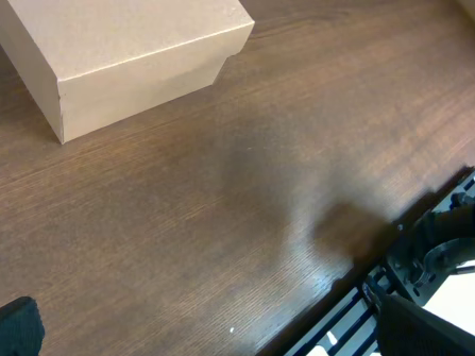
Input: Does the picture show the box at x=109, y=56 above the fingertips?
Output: Yes.
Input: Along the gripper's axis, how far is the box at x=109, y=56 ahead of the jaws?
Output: Measured along the approach axis, the fingertips are short of the box at x=109, y=56 by 8.1 inches.
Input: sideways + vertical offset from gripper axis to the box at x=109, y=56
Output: Lining up the fingers on the box at x=109, y=56 means moving them 3.0 inches to the left and 2.0 inches up.
